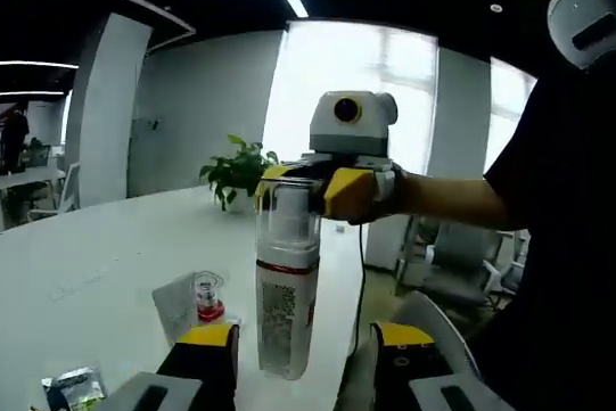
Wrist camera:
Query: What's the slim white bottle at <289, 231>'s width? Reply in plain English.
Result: A grasp on the slim white bottle at <289, 231> requires a jaw opening of about 0.029 metres.
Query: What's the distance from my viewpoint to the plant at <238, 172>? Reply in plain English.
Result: Seen from the camera, the plant at <238, 172> lies at a depth of 1.018 metres.
